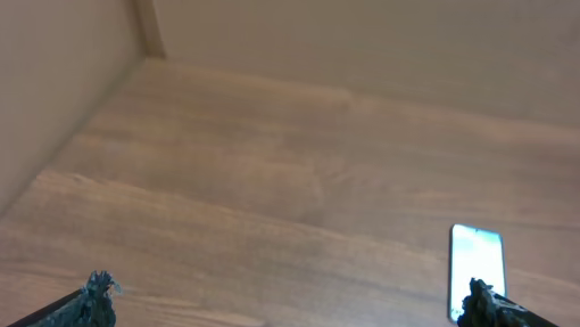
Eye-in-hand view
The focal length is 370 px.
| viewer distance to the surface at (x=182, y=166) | 67 centimetres. |
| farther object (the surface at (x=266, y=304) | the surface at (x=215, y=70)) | The surface at (x=215, y=70). |
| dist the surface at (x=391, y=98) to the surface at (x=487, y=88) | 19 centimetres. |
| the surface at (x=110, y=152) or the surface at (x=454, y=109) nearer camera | The surface at (x=110, y=152). |
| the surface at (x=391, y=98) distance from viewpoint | 81 centimetres. |
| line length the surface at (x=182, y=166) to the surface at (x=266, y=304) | 30 centimetres. |
